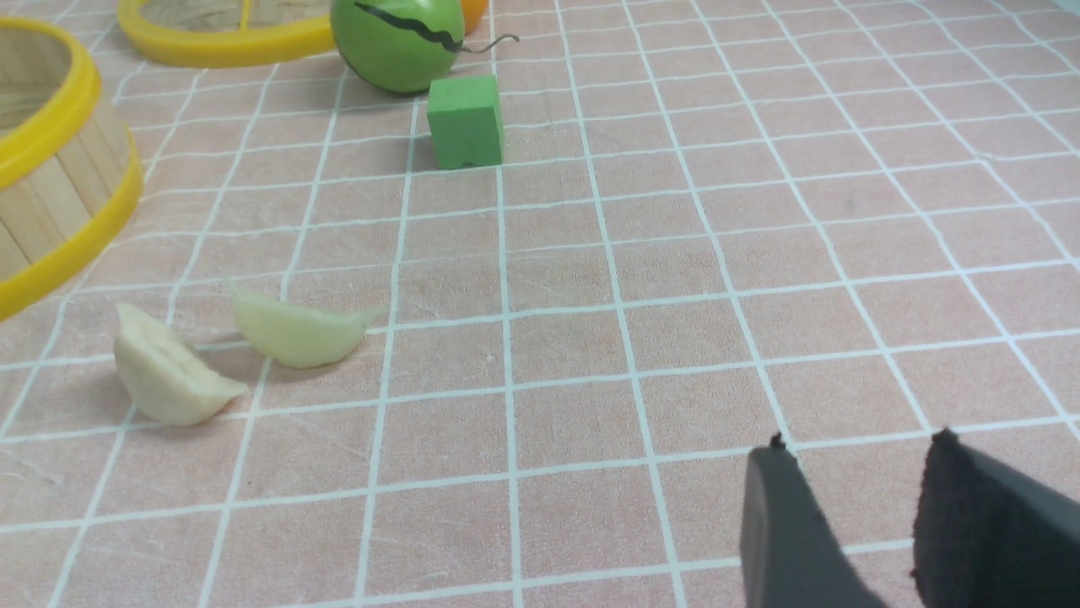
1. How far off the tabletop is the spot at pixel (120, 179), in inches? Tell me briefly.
Its height is 0.7 inches.
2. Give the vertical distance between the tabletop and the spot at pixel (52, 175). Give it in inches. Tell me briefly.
It's 1.9 inches up.
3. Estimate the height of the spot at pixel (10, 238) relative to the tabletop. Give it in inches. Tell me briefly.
Its height is 1.4 inches.
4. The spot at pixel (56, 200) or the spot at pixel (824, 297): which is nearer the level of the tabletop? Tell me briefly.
It's the spot at pixel (824, 297).
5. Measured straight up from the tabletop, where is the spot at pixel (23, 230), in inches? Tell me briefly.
Its height is 1.4 inches.
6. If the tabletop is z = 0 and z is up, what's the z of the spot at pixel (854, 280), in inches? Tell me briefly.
It's 0.0 inches up.
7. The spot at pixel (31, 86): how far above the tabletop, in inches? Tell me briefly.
It's 1.2 inches up.
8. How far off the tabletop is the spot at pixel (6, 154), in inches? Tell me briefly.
It's 2.6 inches up.
